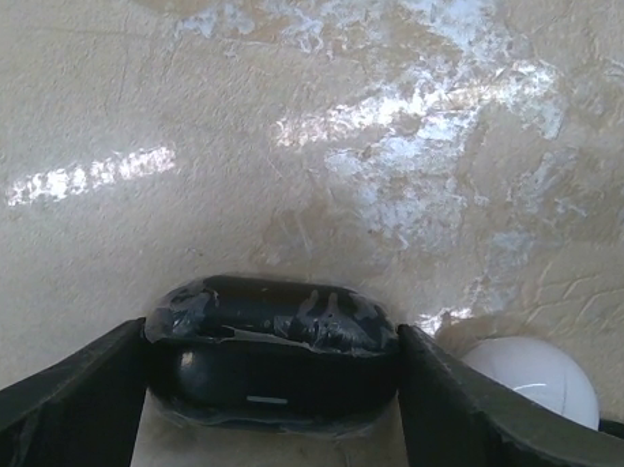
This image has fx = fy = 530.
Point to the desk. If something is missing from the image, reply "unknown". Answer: column 266, row 82
